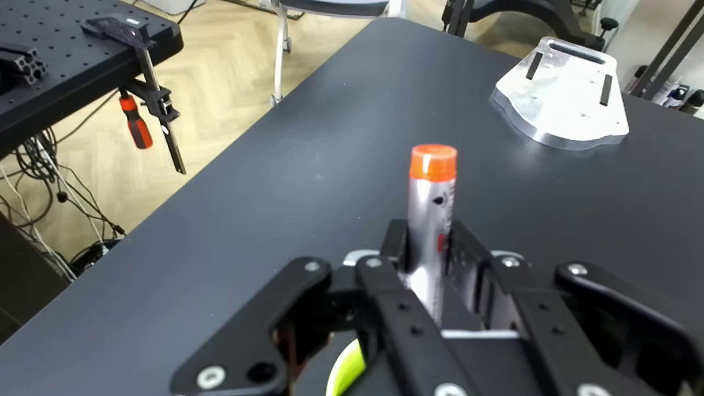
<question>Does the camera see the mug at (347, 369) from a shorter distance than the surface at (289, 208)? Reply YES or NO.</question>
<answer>YES</answer>
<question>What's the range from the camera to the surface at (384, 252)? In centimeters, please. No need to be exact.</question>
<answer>Approx. 15 cm</answer>
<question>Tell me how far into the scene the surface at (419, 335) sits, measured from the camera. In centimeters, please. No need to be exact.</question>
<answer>Approx. 9 cm</answer>
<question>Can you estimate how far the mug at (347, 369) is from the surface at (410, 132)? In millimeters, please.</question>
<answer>Approx. 358 mm</answer>
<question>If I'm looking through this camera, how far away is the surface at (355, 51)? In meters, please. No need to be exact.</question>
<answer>Approx. 0.66 m</answer>
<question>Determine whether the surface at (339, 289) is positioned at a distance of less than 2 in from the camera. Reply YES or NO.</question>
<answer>NO</answer>
